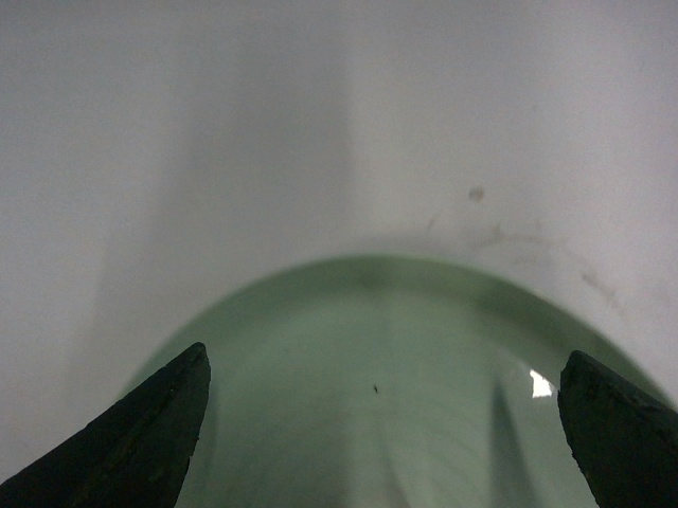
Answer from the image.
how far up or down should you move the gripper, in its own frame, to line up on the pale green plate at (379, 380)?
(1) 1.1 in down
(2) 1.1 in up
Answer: (1)
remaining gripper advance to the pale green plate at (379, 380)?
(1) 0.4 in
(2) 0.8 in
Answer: (2)
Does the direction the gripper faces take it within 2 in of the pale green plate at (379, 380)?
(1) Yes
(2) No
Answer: (1)
